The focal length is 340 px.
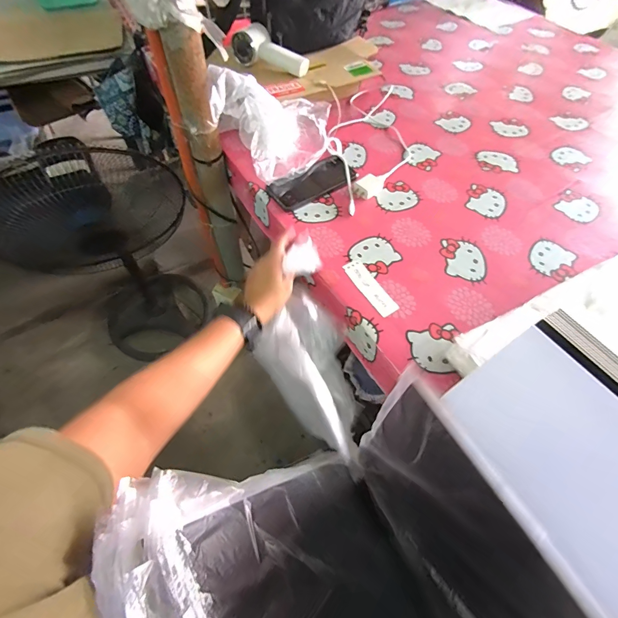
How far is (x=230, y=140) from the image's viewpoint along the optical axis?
27.48 inches

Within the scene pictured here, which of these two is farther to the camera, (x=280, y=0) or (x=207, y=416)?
(x=207, y=416)

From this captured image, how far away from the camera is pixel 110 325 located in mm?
1374

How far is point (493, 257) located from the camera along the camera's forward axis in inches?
21.65

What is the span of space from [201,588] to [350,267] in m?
0.43

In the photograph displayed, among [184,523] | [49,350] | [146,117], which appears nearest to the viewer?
[184,523]

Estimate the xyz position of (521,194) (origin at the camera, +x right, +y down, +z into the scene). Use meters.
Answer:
(0.397, -0.214, 0.628)

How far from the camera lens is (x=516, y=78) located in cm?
87.1

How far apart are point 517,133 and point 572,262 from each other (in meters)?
0.37

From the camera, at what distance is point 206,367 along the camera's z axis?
0.41 m

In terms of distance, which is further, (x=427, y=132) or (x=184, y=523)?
(x=427, y=132)

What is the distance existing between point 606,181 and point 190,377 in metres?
0.84

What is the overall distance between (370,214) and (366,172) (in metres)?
0.11

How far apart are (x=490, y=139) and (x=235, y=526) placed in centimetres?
83.4

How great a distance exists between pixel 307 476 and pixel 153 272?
4.423ft

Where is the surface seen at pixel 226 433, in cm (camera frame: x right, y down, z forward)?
(-30.5, 46.1, 124.2)

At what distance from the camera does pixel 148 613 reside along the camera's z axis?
0.580 feet

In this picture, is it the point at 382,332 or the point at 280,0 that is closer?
the point at 382,332

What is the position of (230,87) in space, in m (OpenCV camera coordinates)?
(-0.135, -0.381, 0.578)

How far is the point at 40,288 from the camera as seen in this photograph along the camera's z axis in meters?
1.54

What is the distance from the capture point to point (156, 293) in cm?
143.3

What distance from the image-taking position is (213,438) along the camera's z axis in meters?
1.22

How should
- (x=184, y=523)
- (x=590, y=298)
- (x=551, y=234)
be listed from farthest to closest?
(x=551, y=234)
(x=590, y=298)
(x=184, y=523)
